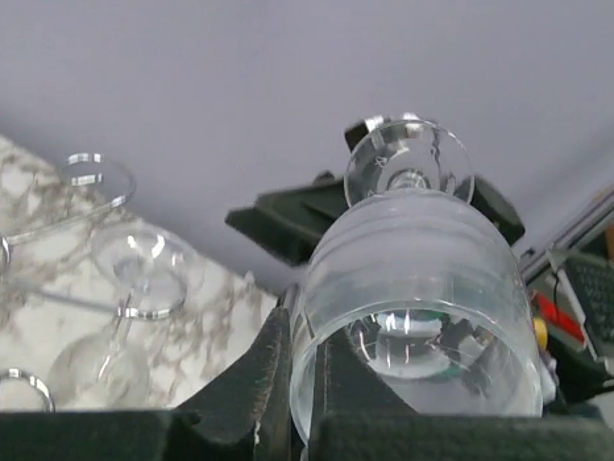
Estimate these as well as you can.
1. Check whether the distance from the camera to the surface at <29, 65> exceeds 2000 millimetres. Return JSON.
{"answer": false}
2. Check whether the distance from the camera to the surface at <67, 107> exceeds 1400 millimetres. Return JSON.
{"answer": false}
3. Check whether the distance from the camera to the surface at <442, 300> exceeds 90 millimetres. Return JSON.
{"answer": true}
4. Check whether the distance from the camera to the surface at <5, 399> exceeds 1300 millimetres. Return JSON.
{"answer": false}
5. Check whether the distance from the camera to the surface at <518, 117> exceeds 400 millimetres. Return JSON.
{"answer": true}
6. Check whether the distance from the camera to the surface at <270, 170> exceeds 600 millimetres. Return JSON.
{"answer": true}
